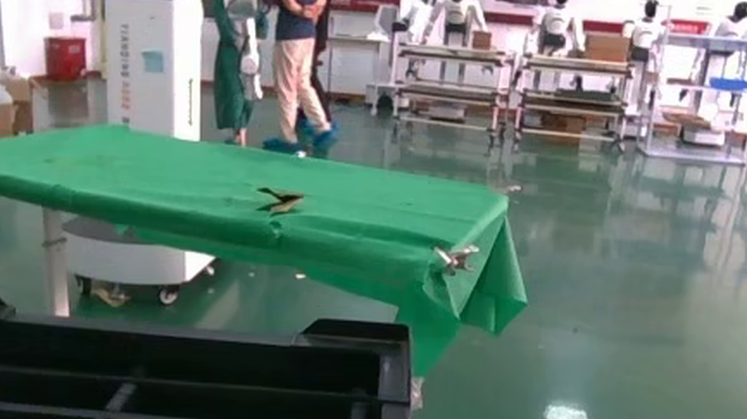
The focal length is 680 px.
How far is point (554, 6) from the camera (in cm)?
604.5
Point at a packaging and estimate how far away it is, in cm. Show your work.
Pixel: (604, 47)
Endpoints: (585, 47), (628, 47)
Span in the image = 628 - 585 = 43 px
Physical span ≈ 35.5 cm
Depth = focal length × physical span / span in the image = 680 × 35.5 / 43 = 561.4 cm
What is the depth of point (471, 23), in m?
5.979
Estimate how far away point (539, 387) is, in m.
2.185
